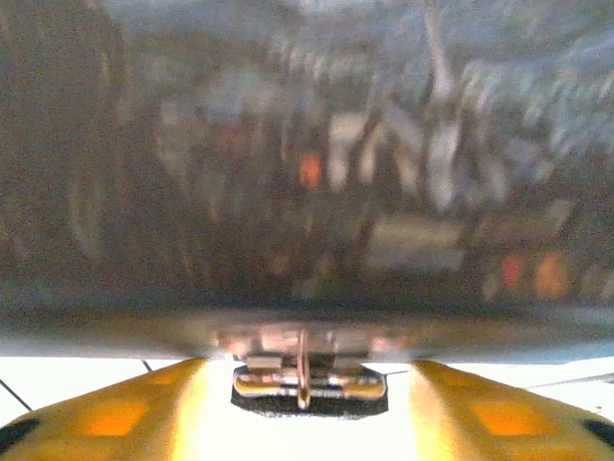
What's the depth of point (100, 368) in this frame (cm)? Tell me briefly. Its depth is about 25.8cm.
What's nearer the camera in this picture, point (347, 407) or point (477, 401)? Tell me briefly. Pretty sure it's point (477, 401).
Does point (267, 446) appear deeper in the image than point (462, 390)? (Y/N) Y
